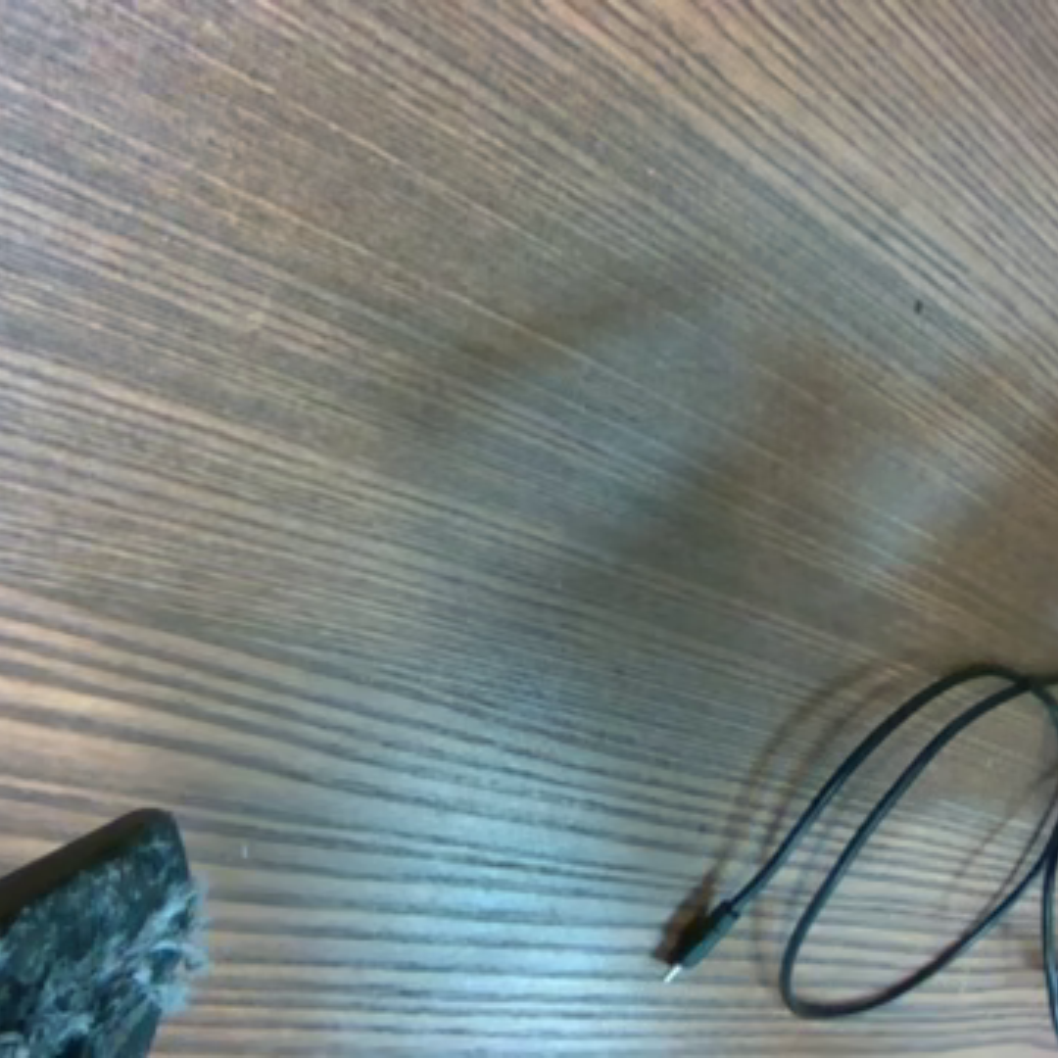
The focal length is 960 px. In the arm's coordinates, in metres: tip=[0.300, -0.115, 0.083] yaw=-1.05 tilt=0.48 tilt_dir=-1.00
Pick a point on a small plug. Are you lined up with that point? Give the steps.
Small plug: pixel (703, 930)
Going straight down, the gripper lands at: (402, 514)
Gap right in the image ≈ 0.069 m
Gap up in the image ≈ -0.142 m
Image right, in the arm's axes = (cos(yaw), sin(yaw)) = (cos(-1.05), sin(-1.05)) = (0.498, -0.867)
Image up, in the arm's axes = (-sin(yaw), cos(yaw)) = (0.867, 0.498)
Move = gap right × image right + gap up × image up = 0.069 × (0.498, -0.867) + (-0.142) × (0.867, 0.498) = (-0.089, -0.131) m
Goal = tip + move = (0.300, -0.115) + (-0.089, -0.131) = (0.211, -0.246) m
Length of the move = √((-0.089)² + (-0.131)²) = 0.158 m
Lined up (within 0.02 m)? 0.158 ≥ 0.02, so no
